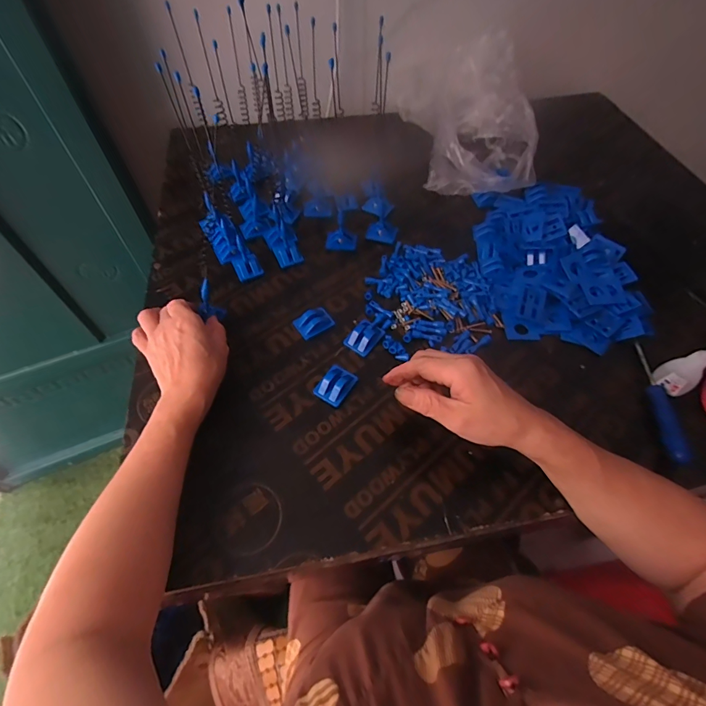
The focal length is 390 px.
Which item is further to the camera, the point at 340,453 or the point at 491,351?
the point at 491,351

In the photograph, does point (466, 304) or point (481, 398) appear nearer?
point (481, 398)

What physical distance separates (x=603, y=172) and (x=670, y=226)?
151mm

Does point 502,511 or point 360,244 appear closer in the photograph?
point 502,511

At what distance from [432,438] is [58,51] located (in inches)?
28.27

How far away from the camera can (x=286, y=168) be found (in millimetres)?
646

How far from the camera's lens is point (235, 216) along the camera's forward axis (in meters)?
0.61

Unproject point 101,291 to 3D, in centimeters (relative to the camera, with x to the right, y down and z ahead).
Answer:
(-53.0, -12.9, 82.6)

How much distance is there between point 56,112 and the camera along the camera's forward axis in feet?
1.86

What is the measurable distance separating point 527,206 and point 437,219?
135mm

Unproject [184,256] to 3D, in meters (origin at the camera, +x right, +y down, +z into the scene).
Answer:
(-0.242, -0.139, 0.565)

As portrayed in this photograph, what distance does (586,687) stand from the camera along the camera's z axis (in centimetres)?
19.7

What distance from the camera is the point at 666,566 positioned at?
32.1 cm

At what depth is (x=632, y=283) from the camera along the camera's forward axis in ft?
1.69

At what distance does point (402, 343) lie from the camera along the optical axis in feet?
1.57

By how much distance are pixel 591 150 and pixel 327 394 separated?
0.64 m

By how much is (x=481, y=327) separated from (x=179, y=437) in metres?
0.36

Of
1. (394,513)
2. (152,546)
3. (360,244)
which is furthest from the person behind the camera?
(360,244)

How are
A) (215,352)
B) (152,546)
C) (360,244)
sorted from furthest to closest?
(360,244) > (215,352) > (152,546)

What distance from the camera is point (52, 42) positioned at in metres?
0.53

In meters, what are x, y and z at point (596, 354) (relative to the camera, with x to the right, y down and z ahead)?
(0.290, 0.002, 0.468)

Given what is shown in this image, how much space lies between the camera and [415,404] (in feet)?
1.11

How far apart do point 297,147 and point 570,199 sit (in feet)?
1.44
